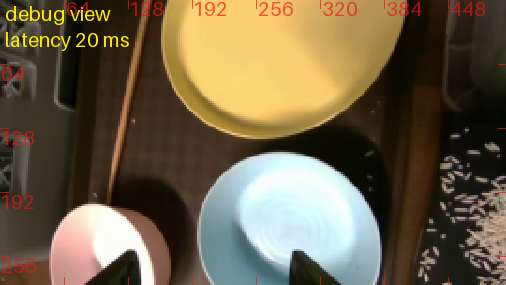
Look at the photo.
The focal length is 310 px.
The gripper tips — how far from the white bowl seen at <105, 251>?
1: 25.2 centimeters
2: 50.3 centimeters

1

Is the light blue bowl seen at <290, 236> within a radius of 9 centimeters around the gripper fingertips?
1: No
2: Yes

1

